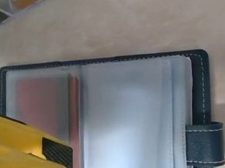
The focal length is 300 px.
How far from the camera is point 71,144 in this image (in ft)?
0.643

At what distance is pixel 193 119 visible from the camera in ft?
0.521

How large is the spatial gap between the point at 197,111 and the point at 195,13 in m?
0.058

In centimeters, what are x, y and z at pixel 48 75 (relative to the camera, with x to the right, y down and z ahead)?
(-4.3, -0.6, 20.7)

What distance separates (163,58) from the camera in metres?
0.168

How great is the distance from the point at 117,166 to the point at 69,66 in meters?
0.072

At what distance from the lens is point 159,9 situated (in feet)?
0.597

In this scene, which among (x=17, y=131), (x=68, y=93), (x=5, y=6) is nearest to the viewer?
(x=17, y=131)

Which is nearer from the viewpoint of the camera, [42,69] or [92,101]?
[92,101]

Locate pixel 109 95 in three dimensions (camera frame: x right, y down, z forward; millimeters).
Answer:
(-2, 7, 183)

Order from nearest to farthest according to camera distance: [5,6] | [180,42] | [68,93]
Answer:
[180,42]
[68,93]
[5,6]

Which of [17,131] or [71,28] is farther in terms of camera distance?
[71,28]

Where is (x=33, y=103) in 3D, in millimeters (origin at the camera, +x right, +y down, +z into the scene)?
(-54, 14, 212)

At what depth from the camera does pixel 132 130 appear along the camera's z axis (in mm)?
174

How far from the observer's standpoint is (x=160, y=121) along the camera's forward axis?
0.164 m

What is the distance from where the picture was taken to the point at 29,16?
0.761ft

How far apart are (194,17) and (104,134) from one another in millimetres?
88

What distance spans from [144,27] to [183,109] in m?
0.059

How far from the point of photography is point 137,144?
0.171m

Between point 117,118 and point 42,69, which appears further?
point 42,69

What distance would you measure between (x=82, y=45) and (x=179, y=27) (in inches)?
2.72

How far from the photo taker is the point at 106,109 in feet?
0.604

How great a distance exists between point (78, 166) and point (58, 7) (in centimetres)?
11.2
